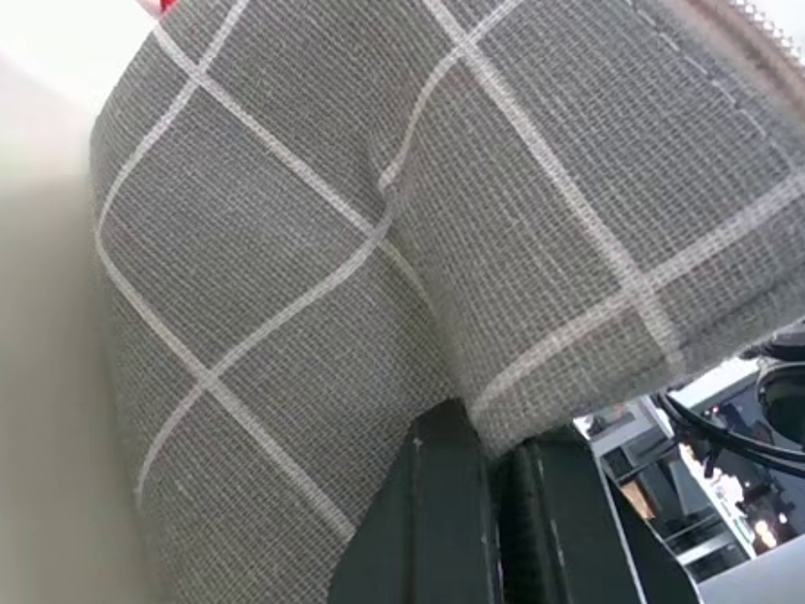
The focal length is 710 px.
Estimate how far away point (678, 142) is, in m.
0.080
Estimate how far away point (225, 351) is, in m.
0.112
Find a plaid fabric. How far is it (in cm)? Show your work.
Pixel: (406, 175)
Opposite edges: (134, 474), (682, 0)
Apparent span = √((682 − 134)² + (474 − 0)²) = 725 px
Real span ≈ 10.4 cm
Distance = focal length × real span ÷ apparent span = 710 × 10.4 ÷ 725 = 10.2 cm
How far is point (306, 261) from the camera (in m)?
0.111
